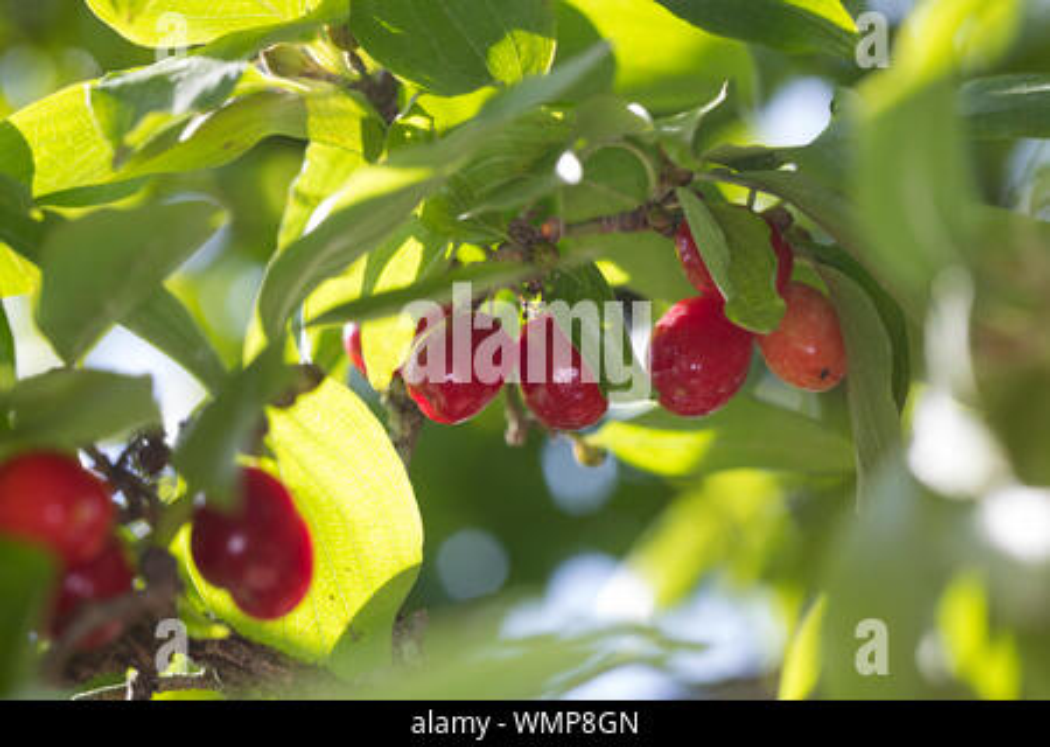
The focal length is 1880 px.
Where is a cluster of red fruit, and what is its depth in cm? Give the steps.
Position in the image: (673, 353)
Edge pixels: (365, 372), (836, 330)
Apparent size = √((836 − 365)² + (372 − 330)²) = 473 px
True size ≈ 6.6 cm
Depth = focal length × true size ÷ apparent size = 1880 × 6.6 ÷ 473 = 26.2 cm
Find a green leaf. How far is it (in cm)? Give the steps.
Position in the image: (397, 194)
Edge pixels: (257, 306), (603, 45)
Apparent size = √((603 − 257)² + (306 − 45)²) = 433 px
True size ≈ 4.5 cm
Depth = focal length × true size ÷ apparent size = 1880 × 4.5 ÷ 433 = 19.5 cm
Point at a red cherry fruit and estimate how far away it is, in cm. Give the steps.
Position in the image: (255, 547)
Edge pixels: (243, 470), (274, 617)
Apparent size = √((274 − 243)² + (617 − 470)²) = 150 px
True size ≈ 1.7 cm
Depth = focal length × true size ÷ apparent size = 1880 × 1.7 ÷ 150 = 21.3 cm
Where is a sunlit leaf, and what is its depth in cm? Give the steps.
Position in the image: (339, 533)
Edge pixels: (337, 671), (341, 386)
Apparent size = √((341 − 337)² + (671 − 386)²) = 285 px
True size ≈ 3.6 cm
Depth = focal length × true size ÷ apparent size = 1880 × 3.6 ÷ 285 = 23.7 cm
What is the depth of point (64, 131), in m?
0.24
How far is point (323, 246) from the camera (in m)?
0.20
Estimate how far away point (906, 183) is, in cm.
16.2
